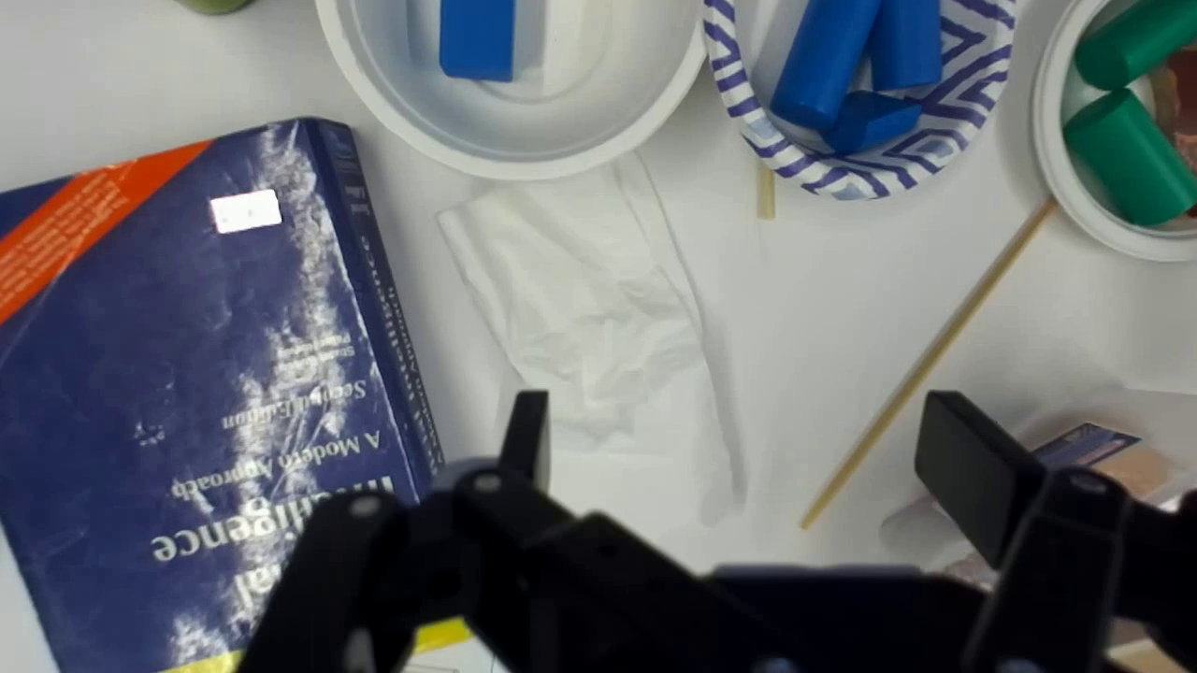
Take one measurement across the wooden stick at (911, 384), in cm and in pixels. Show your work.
True size ≈ 21.3 cm
Edge pixels: (803, 528), (1052, 198)
Size in the image = √((1052 - 803)² + (528 - 198)²) = 413 px
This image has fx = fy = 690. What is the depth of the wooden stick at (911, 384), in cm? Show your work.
Distance from the camera = focal length · true size / size in the image = 690 · 21.3 / 413 = 35.6 cm
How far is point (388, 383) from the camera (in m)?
0.30
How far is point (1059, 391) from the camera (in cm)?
36.8
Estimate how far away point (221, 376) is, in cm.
29.4
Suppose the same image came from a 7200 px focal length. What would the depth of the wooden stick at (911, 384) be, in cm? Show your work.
Distance from the camera = focal length · true size / size in the image = 7200 · 21.3 / 413 = 371.3 cm
